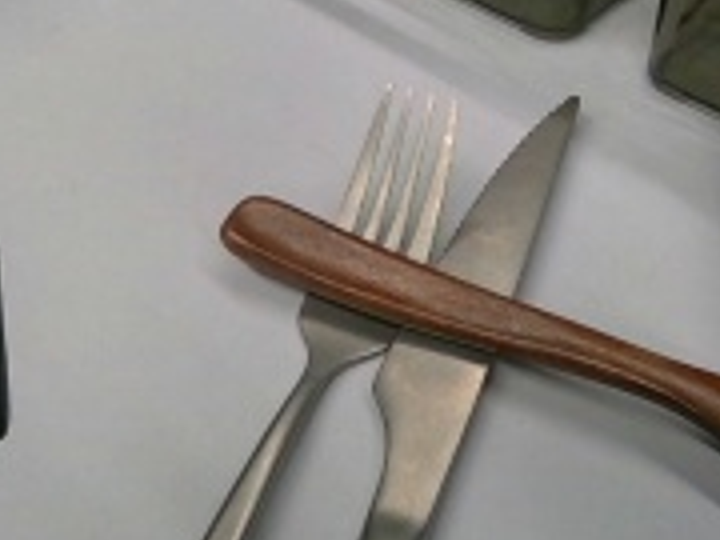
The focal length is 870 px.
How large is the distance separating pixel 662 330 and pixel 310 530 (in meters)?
0.08

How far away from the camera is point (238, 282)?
0.649 feet

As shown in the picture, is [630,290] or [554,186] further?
[554,186]

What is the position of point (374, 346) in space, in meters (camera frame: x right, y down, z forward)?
(0.003, 0.015, 0.183)

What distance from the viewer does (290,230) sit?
19.0 cm

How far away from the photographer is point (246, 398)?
0.18m

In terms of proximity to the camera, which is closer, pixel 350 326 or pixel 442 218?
pixel 350 326

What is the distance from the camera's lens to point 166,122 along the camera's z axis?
23.5cm

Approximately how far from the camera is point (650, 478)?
0.16 meters

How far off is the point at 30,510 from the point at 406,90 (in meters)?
0.14

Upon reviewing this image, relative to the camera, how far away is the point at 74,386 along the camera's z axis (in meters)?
0.18

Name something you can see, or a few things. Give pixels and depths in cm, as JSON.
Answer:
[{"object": "wooden spoon", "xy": [514, 326], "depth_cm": 17.3}]

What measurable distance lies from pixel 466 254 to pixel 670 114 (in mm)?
72

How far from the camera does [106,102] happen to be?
0.798ft

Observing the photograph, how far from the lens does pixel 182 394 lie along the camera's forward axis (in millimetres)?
180

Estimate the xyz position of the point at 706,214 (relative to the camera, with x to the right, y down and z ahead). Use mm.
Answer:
(78, -13, 200)

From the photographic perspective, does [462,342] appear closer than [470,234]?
Yes

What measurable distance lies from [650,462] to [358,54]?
5.48 inches
